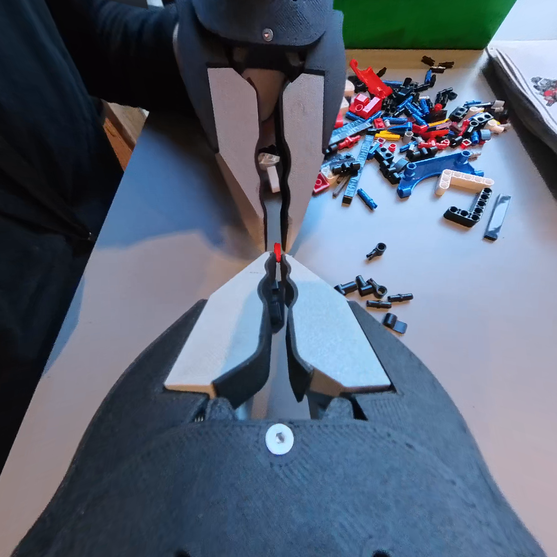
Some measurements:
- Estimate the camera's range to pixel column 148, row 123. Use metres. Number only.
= 0.283
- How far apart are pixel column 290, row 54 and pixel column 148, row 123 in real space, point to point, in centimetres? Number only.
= 23.5
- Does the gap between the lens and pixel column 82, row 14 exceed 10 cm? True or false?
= True
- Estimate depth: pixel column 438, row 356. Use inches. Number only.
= 5.9
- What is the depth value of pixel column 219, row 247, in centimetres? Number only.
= 20.0
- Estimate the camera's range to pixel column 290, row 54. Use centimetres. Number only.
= 12.8
